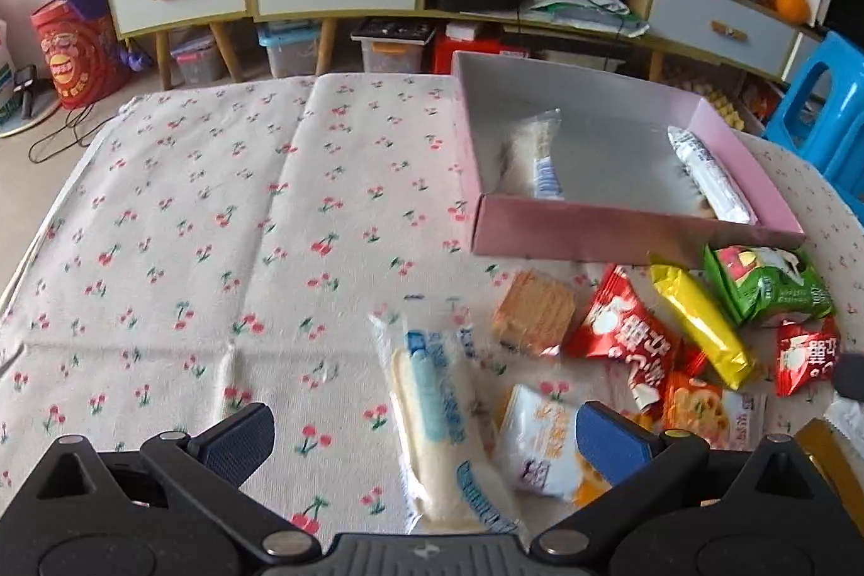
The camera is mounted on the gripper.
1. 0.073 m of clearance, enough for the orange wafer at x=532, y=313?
Yes
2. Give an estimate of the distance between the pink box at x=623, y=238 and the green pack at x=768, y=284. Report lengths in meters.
About 0.098 m.
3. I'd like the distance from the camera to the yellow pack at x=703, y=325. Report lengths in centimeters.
Its depth is about 21.1 cm.
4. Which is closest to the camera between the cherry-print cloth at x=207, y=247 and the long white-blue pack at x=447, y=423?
The long white-blue pack sits closer.
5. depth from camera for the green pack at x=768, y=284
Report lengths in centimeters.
22.5 cm.
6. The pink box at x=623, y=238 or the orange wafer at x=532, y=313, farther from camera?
The pink box lies farther out.
